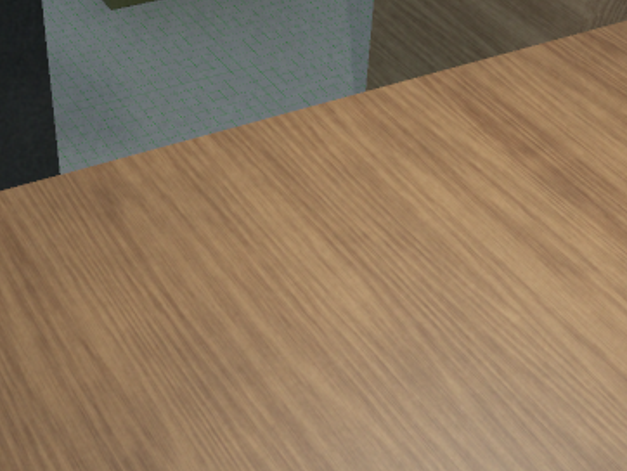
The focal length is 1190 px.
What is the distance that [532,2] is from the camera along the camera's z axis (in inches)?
62.92

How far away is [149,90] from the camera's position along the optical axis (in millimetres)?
2315

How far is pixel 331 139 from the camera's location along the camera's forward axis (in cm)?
75.0

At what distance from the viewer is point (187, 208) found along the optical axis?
687mm

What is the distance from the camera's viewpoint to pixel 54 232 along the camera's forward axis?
0.663 m

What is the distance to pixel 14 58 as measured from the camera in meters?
1.499

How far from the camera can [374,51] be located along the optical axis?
6.536 feet
